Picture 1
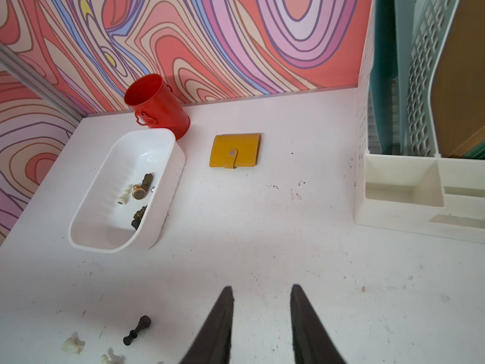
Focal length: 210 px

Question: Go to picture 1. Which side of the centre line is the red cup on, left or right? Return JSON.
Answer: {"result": "left"}

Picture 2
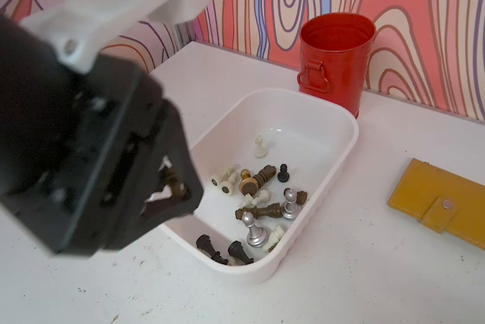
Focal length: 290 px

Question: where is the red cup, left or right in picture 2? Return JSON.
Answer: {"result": "right"}

